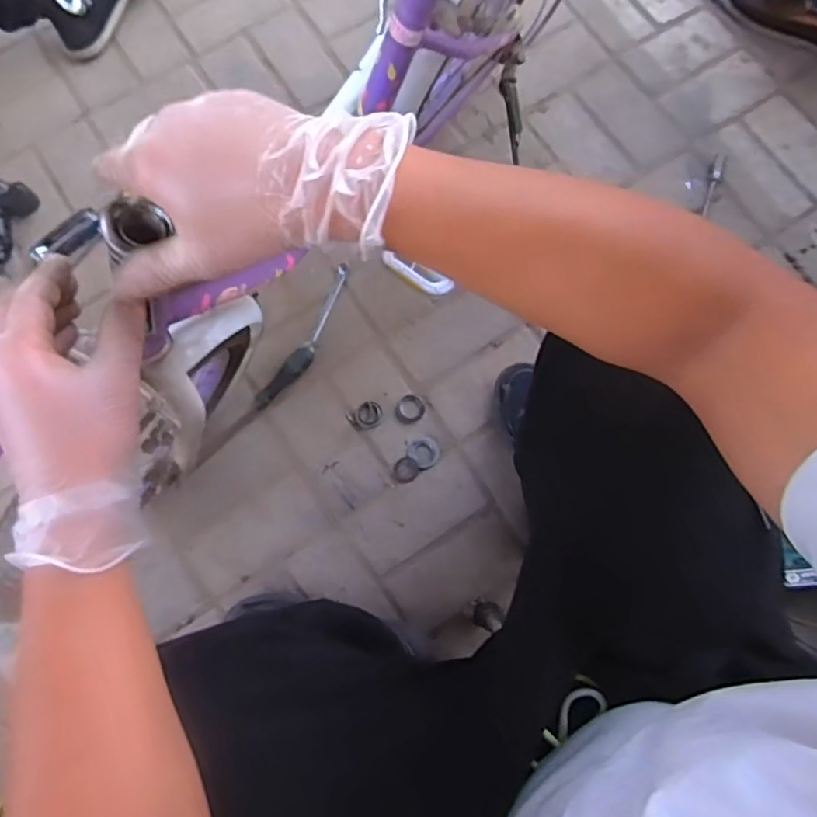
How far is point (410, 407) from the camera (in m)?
0.877
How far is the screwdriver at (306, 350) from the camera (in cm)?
88.4
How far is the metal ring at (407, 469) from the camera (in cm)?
86.2
